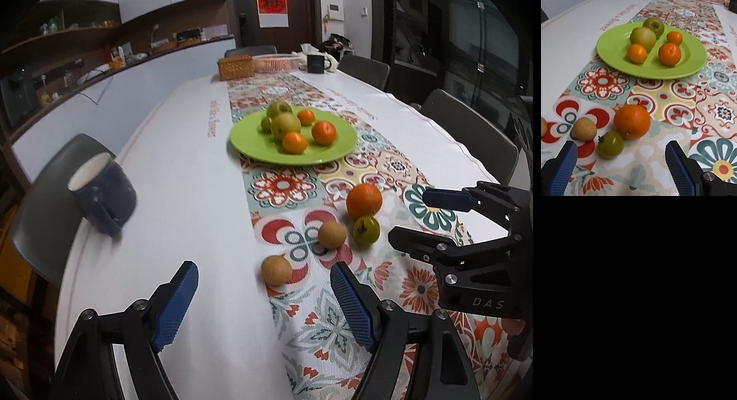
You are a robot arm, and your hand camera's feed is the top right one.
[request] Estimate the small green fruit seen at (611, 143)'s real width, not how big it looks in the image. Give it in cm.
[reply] about 3.2 centimeters
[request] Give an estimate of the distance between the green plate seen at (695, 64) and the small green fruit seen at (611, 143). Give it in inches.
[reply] about 8.0 inches
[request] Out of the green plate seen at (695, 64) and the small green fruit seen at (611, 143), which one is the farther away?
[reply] the green plate
